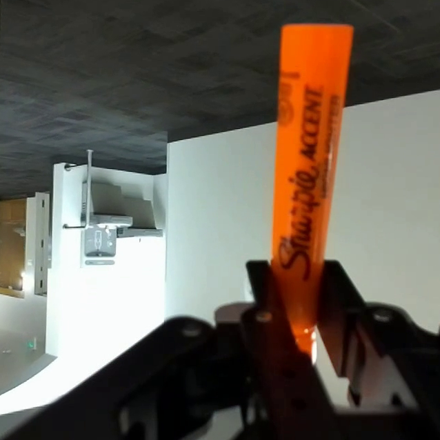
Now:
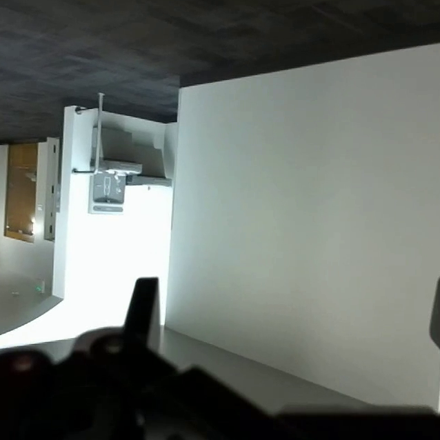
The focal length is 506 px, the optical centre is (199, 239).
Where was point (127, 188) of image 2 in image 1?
[118, 241]
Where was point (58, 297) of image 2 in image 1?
[51, 355]
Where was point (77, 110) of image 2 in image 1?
[66, 166]
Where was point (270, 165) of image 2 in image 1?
[261, 214]
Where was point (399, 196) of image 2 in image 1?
[390, 240]
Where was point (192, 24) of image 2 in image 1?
[179, 85]
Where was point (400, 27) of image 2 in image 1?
[378, 80]
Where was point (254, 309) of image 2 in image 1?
hidden
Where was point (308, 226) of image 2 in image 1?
hidden
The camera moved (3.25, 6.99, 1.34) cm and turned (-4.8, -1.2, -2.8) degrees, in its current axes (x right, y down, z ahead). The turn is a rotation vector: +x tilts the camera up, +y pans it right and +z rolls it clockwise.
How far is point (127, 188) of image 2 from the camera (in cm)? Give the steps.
In image 1: (118, 241)
Lens distortion: small
Corrected for the turn = (118, 241) rotated by (4.8, 1.2, 2.8) degrees = (130, 195)
Parallax in y = 195 - 188 = 7 px, too small to triangulate
Depth by eye ~ 558.0 cm
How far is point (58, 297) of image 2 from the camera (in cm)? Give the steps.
In image 1: (51, 355)
Lens distortion: small
Corrected for the turn = (51, 355) rotated by (4.8, 1.2, 2.8) degrees = (60, 304)
Parallax in y = 304 - 297 = 7 px, too small to triangulate
Depth by eye ~ 562.4 cm
